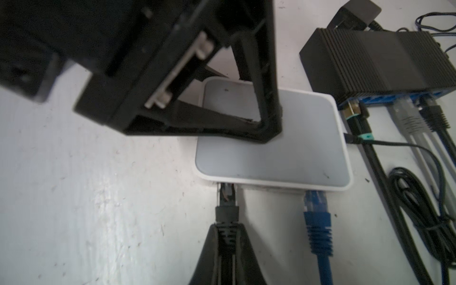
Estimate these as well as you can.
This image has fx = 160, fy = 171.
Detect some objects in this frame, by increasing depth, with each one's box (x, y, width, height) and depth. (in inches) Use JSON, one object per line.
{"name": "blue ethernet cable", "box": [304, 190, 29, 95], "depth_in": 3.8}
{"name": "black power adapter", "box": [327, 0, 54, 30], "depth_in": 6.8}

